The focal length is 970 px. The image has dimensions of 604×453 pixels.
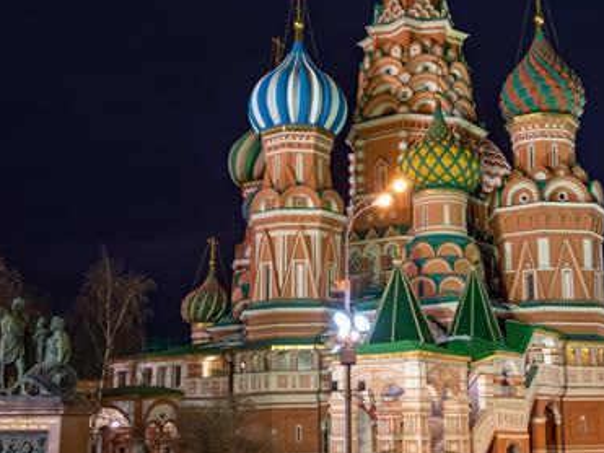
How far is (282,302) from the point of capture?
54.0 m

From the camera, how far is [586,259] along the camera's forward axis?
54.1m

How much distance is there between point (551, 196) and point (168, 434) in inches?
961

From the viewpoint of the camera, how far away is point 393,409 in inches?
1674

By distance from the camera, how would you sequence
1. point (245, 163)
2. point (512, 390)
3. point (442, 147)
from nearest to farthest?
point (512, 390), point (442, 147), point (245, 163)

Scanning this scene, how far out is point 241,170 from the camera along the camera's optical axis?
231 feet

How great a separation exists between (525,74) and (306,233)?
16.5 m

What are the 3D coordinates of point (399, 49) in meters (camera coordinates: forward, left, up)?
(67.10, -6.75, 12.13)

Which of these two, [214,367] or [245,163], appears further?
[245,163]

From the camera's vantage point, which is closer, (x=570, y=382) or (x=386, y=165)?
(x=570, y=382)

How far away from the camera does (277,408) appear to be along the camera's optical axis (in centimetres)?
5058

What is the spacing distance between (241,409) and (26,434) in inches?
986

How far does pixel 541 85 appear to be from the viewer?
188ft

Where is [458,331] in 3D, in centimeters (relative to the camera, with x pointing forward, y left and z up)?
(4824, -782, -527)

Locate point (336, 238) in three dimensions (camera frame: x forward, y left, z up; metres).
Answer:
(56.51, -2.02, -0.70)

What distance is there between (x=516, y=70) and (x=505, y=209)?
901 cm

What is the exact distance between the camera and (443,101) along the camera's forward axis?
65201 mm

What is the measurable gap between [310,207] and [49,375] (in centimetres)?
3005

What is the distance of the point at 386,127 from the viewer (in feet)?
214

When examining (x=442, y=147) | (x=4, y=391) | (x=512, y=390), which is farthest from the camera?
(x=442, y=147)

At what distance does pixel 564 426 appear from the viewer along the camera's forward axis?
4945 centimetres

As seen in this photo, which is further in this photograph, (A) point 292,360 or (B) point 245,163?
(B) point 245,163

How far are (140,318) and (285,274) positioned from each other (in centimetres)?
1395
